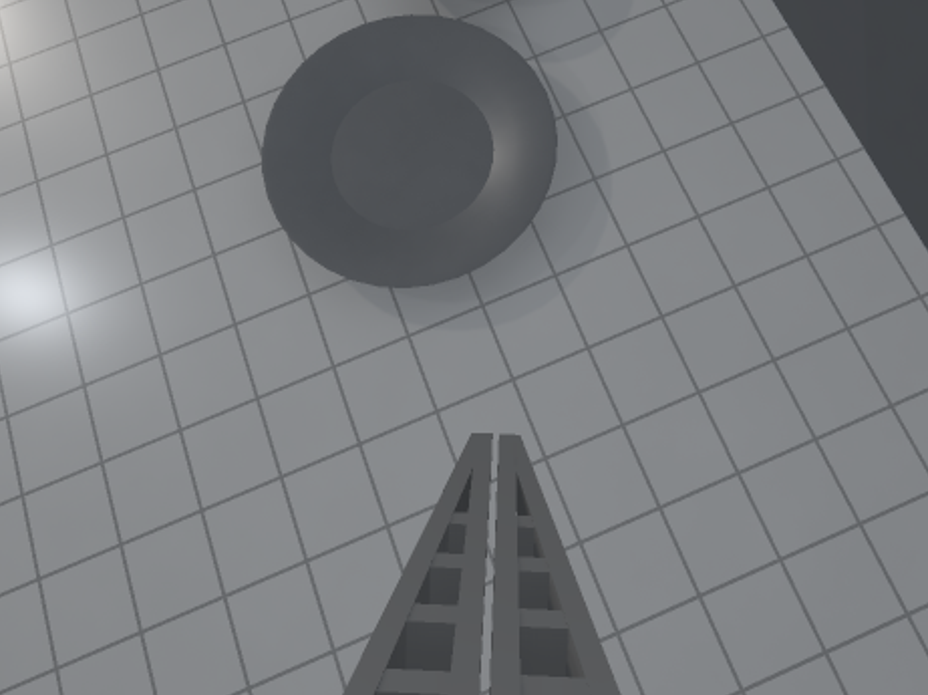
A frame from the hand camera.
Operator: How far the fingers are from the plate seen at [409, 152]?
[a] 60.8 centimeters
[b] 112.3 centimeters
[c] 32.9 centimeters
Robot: c
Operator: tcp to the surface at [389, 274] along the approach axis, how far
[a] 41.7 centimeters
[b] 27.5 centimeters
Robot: b
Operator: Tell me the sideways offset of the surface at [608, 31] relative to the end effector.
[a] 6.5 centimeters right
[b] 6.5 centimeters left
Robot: a
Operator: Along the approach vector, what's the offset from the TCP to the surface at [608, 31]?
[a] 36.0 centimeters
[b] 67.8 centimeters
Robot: a
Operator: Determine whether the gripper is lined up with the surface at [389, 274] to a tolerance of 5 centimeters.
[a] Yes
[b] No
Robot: b
